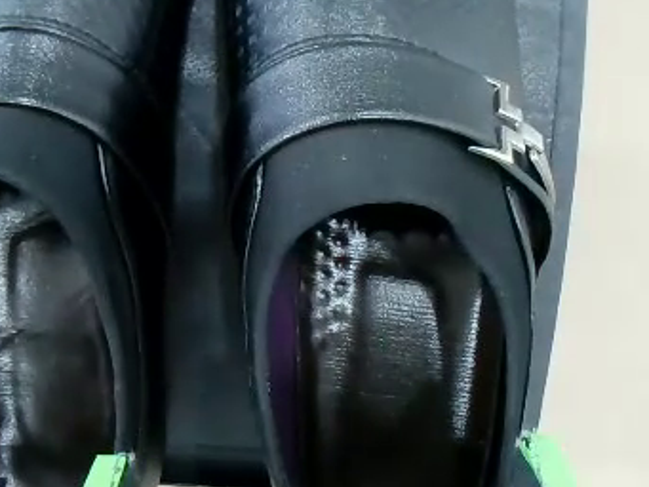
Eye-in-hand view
0.3 m — is the point at (354, 4) closer than that to the camera?
=> yes
0.09 m — is the point at (505, 210) closer than that to the camera?
=> no
0.073 m — is the point at (316, 78) closer than that to the camera?
=> no
0.11 m — is the point at (216, 482) closer than that to the camera?
=> no
0.3 m — is the point at (126, 120) closer than that to the camera?
=> yes
0.1 m — is the point at (539, 153) closer than that to the camera?
=> no
distance from camera to the point at (590, 406) (m)?
=> 0.314 m
Please compute the straight-line distance between the point at (126, 120) and the point at (505, 210). I need it in m.
=> 0.089 m
